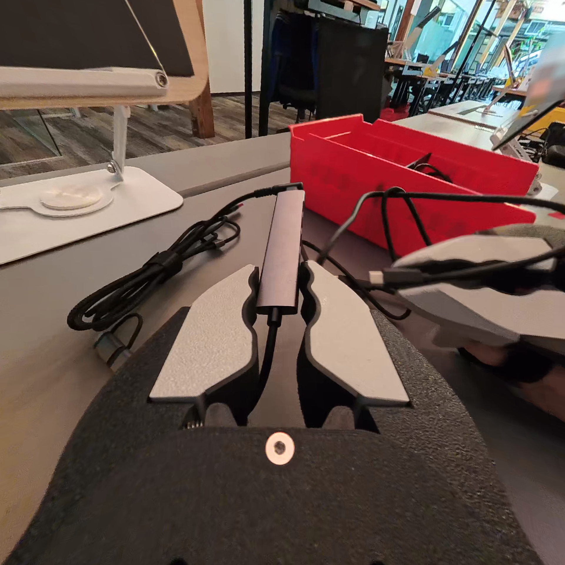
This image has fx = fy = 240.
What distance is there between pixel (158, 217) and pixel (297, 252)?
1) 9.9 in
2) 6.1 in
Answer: 1)
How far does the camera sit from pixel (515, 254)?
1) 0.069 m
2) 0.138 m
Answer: 2)
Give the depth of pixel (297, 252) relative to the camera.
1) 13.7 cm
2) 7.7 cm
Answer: 1)
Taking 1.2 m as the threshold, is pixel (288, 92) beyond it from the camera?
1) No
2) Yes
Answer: 2)
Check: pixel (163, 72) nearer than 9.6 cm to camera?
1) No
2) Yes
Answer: 1)
